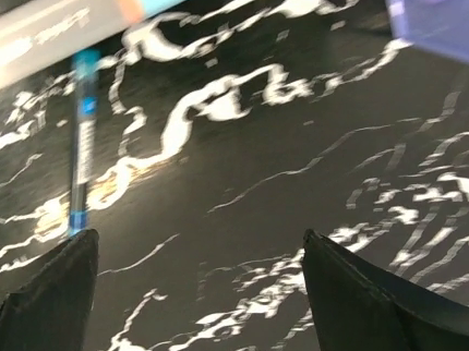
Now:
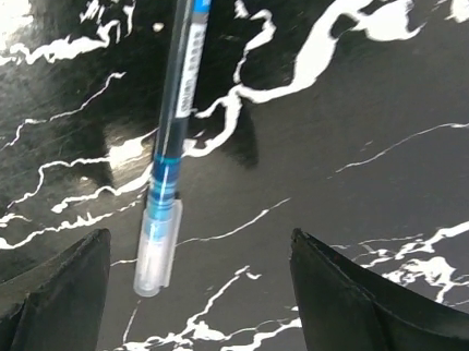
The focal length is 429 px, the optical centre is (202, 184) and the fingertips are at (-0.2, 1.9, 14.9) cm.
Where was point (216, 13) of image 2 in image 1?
[100, 112]
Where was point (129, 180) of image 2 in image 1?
[51, 229]
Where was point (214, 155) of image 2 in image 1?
[114, 207]
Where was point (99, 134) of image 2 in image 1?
[26, 198]
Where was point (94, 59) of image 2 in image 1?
[17, 147]
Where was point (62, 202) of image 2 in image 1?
[1, 250]
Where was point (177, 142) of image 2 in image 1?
[84, 200]
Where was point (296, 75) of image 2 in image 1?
[164, 147]
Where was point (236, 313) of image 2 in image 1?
[151, 329]
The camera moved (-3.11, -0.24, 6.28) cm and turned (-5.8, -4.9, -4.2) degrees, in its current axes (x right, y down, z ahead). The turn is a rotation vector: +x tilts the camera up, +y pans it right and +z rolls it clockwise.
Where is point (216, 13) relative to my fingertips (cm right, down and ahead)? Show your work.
Same point in image 1: (100, 112)
Lens distortion: small
Corrected for the turn = (100, 112) rotated by (5.8, 4.9, 4.2) degrees = (143, 62)
Disparity in x = 143 - 216 = -73 px
Pixels from centre = 143 - 202 = -59 px
Depth = (focal length * move right - pixels from centre * move ahead) / disparity = (429 * (-3.11) - (-59) * 6.28) / (-73) = (-1334.19 - (-370.52)) / (-73) = -963.67 / (-73) = 13.2 cm
Right of the camera = (x - centre x) * depth / focal length = (216 - 202) * 13.2 / 429 = 0.4 cm
Down from the camera = (y - centre y) * depth / focal length = (13 - 184) * 13.2 / 429 = -5.3 cm
From the fingertips = (right, down, depth) - fingertips = (0.4, -5.3, 13.2) - (-0.2, 1.9, 14.9) = (0.6, -7.2, -1.7) cm
Would the fingertips close on that exact spot? no
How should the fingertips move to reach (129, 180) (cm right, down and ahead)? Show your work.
Same point in image 1: (51, 229)
Lens distortion: small
Corrected for the turn = (51, 229) rotated by (5.8, 4.9, 4.2) degrees = (90, 175)
Disparity in x = 90 - 129 = -39 px
Pixels from centre = 90 - 202 = -112 px
Depth = (focal length * move right - pixels from centre * move ahead) / disparity = (429 * (-3.11) - (-112) * 6.28) / (-39) = (-1334.19 - (-703.36)) / (-39) = -630.83 / (-39) = 16.2 cm
Right of the camera = (x - centre x) * depth / focal length = (129 - 202) * 16.2 / 429 = -2.8 cm
Down from the camera = (y - centre y) * depth / focal length = (180 - 184) * 16.2 / 429 = -0.2 cm
From the fingertips = (right, down, depth) - fingertips = (-2.8, -0.2, 16.2) - (-0.2, 1.9, 14.9) = (-2.6, -2.1, 1.3) cm
Would the fingertips close on that exact spot? no
